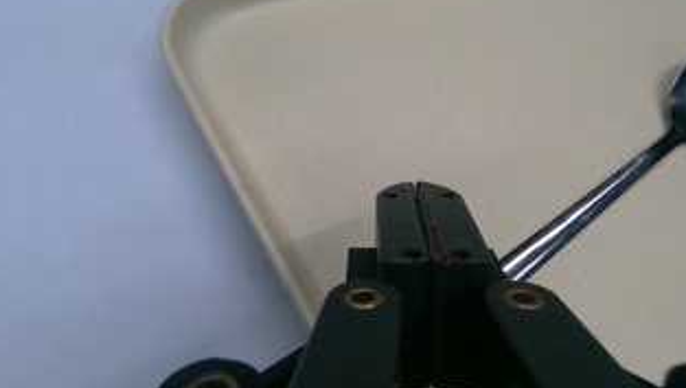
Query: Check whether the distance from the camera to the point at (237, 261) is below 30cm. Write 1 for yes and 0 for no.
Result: 1
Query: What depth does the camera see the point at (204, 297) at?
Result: 12.2cm
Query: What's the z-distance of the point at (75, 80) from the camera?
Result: 15.5cm
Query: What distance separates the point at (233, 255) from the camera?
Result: 12.9cm
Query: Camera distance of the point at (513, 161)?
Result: 15.1cm
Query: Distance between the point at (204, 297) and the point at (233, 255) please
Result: 1.3cm
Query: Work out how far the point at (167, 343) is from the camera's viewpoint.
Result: 11.6cm
